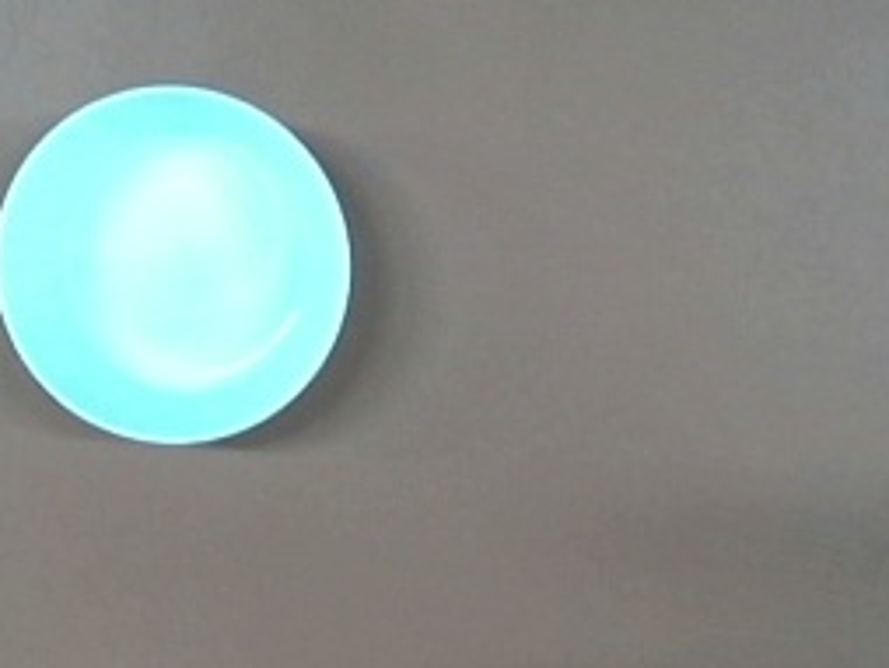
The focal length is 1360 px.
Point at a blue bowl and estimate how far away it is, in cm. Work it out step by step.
Pixel: (173, 260)
Edges: (173, 85), (173, 442)
Size in the image = 442 - 85 = 357 px
Actual size ~ 12.1 cm
Distance = focal length * actual size / size in the image = 1360 * 12.1 / 357 = 46.1 cm
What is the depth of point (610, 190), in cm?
48.6
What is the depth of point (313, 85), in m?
0.483
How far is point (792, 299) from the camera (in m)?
0.490
